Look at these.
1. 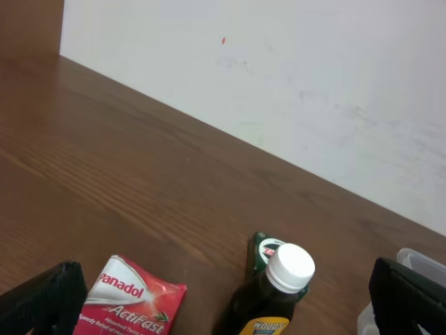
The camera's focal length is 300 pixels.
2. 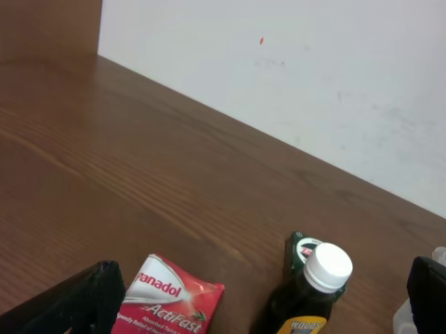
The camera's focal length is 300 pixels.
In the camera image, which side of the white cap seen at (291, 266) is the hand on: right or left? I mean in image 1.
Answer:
left
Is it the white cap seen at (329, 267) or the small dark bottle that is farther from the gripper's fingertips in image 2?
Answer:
small dark bottle
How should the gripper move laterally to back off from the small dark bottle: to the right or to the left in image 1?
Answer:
left
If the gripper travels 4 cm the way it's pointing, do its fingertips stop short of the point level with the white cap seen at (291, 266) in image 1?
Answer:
Yes
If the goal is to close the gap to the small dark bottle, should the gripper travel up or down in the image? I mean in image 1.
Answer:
down
